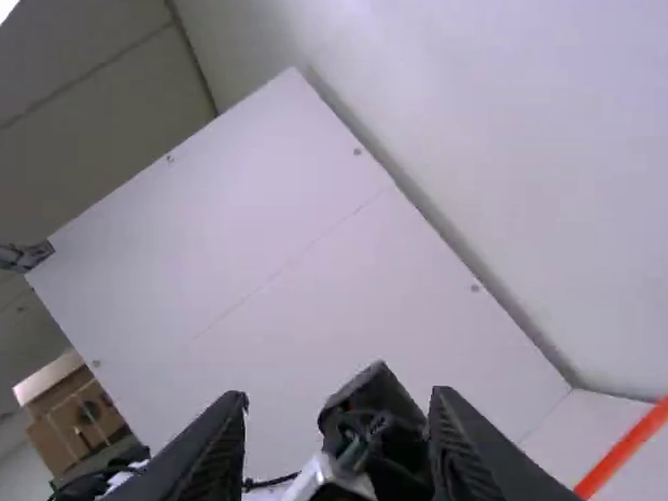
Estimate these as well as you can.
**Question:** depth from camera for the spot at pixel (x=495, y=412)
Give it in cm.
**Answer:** approx. 88.9 centimetres

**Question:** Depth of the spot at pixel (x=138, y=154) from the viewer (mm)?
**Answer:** approx. 2247 millimetres

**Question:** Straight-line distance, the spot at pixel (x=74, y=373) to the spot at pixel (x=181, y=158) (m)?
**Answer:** approx. 2.068 metres

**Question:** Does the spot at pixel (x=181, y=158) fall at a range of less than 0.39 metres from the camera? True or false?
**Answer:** false

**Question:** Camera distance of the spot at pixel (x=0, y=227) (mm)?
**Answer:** approx. 1975 millimetres

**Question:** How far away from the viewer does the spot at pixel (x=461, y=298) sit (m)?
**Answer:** approx. 0.937 metres

